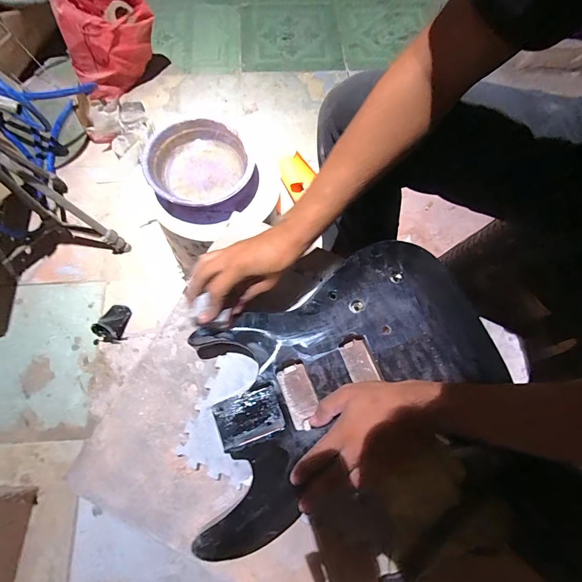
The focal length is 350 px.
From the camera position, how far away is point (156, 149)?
0.645m

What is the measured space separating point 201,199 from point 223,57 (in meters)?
0.916

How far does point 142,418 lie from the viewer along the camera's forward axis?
46.1 centimetres

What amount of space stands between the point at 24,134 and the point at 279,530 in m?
1.271

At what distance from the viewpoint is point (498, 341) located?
20.62 inches

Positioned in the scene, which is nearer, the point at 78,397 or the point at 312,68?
the point at 78,397

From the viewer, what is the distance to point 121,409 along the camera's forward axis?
0.461m

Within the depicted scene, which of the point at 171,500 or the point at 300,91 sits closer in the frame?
the point at 171,500

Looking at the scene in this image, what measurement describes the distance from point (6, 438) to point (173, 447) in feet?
2.124

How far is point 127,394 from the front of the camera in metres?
0.469

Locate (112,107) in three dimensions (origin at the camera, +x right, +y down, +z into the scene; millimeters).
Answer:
(-578, -592, 1086)

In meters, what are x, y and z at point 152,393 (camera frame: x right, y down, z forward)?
(-0.191, 0.141, 0.472)

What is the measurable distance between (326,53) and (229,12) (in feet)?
1.406

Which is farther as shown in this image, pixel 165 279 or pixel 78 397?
pixel 165 279

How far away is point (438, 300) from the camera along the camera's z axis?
49.0cm

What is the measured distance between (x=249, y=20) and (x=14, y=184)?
3.503 feet

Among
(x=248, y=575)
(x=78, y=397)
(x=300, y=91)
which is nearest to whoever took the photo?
(x=248, y=575)

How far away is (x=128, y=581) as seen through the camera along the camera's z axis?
2.404ft

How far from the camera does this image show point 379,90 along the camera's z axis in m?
0.354

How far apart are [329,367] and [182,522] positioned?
26.1 centimetres

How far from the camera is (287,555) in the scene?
421mm

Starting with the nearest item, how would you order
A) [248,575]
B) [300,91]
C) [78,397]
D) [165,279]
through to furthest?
[248,575]
[78,397]
[165,279]
[300,91]

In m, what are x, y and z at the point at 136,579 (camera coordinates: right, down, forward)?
(-0.327, 0.610, 0.737)
